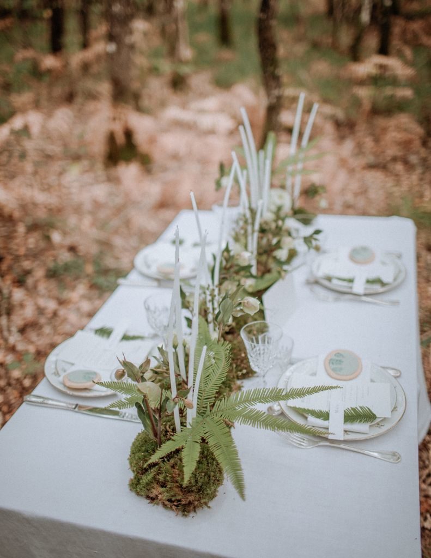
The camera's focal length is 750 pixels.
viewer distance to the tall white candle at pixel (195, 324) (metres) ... 1.15
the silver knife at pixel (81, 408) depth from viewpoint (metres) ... 1.39
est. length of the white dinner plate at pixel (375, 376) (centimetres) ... 23
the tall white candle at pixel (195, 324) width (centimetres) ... 1
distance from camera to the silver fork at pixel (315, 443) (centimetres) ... 128
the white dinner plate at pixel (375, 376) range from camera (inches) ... 56
